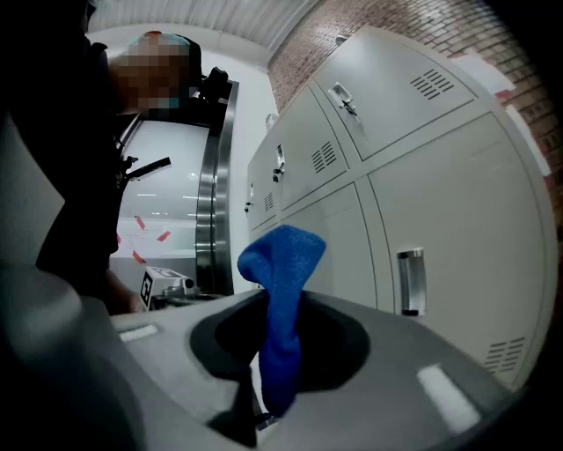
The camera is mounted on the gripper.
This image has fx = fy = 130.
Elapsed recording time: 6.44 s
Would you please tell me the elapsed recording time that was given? The elapsed recording time given is 6.44 s.
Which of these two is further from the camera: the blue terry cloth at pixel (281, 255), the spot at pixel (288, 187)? spot at pixel (288, 187)
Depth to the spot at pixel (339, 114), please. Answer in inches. 10.3
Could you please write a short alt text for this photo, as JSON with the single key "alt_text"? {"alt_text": "Wide-angle view from a gripper holding a blue cloth, with metal cabinets and a brick wall behind"}
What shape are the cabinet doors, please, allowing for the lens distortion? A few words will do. Rectangular, with flat fronts
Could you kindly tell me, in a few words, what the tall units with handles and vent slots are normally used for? Storing belongings or supplies
